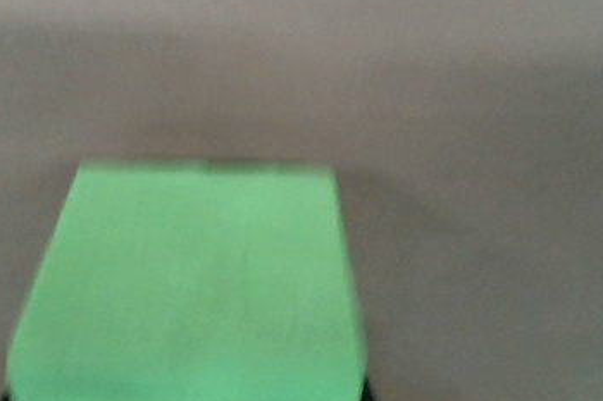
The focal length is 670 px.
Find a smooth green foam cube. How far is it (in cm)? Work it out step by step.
Position in the image: (186, 357)
Edge pixels: (9, 357), (364, 366)
Size in pixels = sqrt((364 - 9)^2 + (366 - 357)^2) = 355 px
Real size: about 6.2 cm
Distance from the camera = focal length * real size / size in pixels = 670 * 6.2 / 355 = 11.7 cm
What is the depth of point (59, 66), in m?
0.165
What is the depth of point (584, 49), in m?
0.156
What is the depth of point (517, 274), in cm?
17.8
